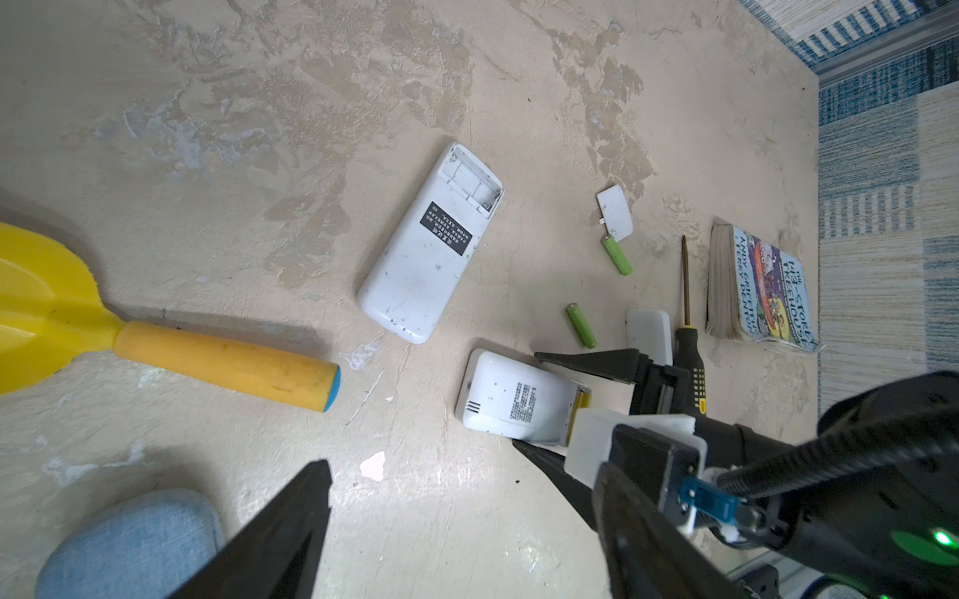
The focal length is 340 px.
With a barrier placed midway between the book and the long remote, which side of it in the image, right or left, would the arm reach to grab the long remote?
Left
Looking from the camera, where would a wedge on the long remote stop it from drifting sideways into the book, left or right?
Right
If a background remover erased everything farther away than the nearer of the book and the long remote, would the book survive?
No
